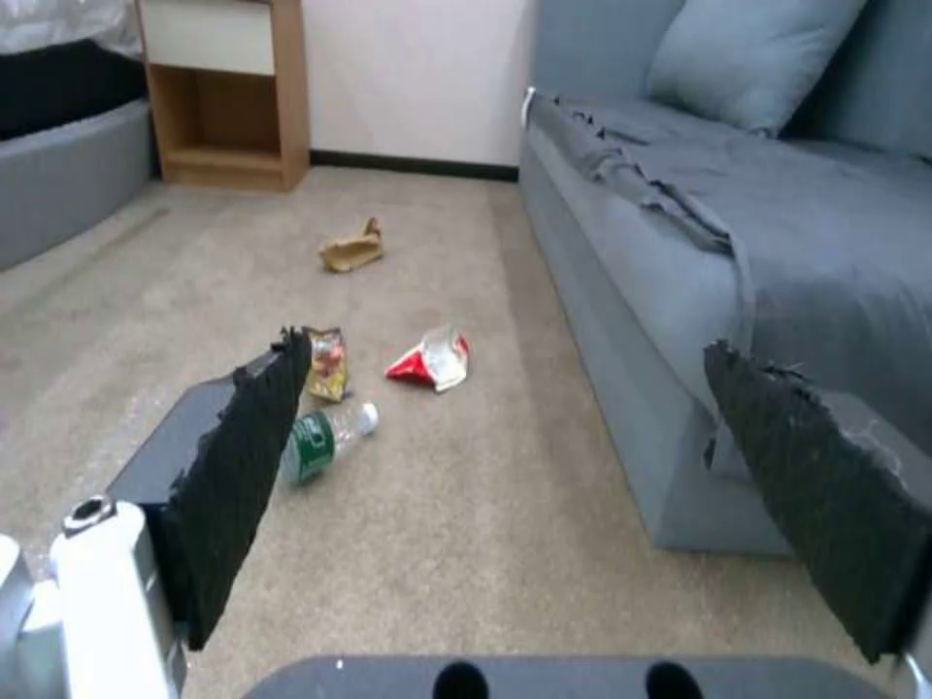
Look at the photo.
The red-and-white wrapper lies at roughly 85.8 cm from the camera.
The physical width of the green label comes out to 4.7 cm.
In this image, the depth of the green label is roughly 62.6 cm.
